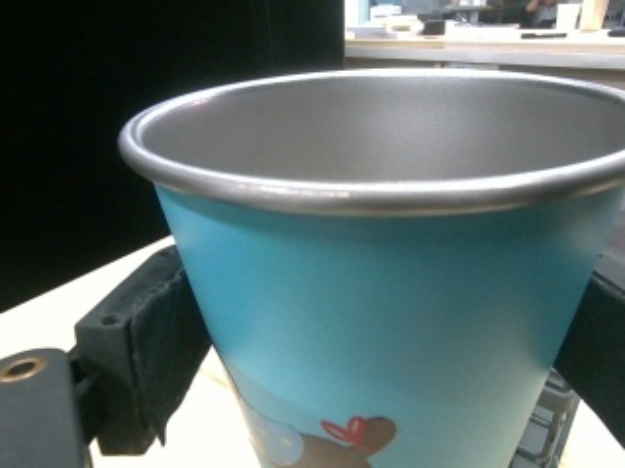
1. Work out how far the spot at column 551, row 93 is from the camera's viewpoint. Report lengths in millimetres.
The spot at column 551, row 93 sits about 87 mm away.
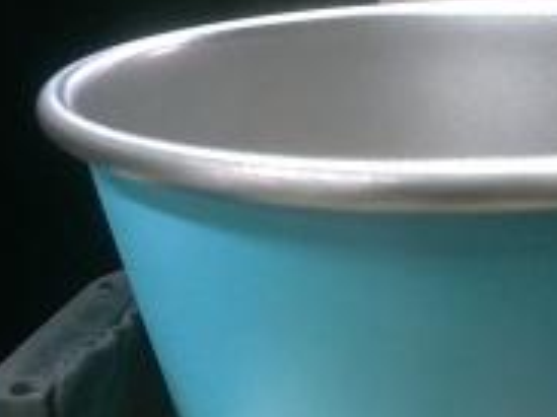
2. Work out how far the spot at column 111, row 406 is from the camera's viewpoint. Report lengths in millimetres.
The spot at column 111, row 406 sits about 77 mm away.
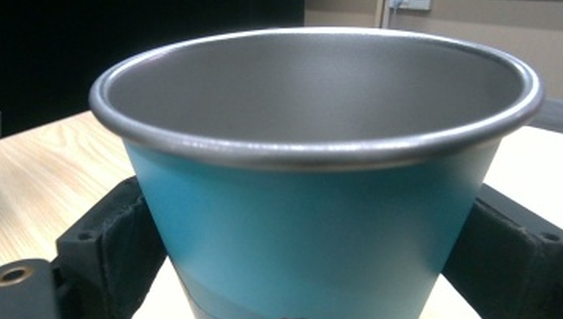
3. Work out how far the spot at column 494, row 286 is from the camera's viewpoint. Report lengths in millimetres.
The spot at column 494, row 286 sits about 75 mm away.
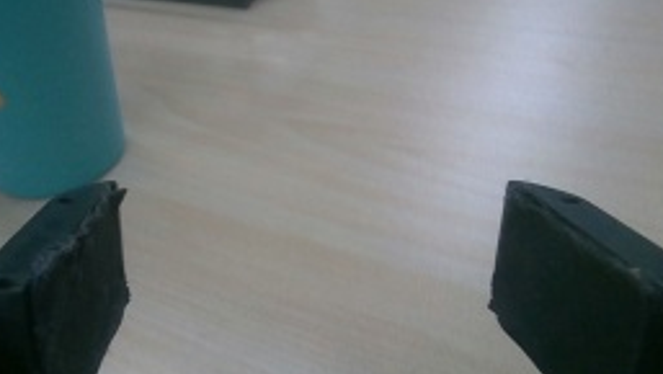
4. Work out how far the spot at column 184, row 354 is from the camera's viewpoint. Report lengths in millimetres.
The spot at column 184, row 354 sits about 157 mm away.
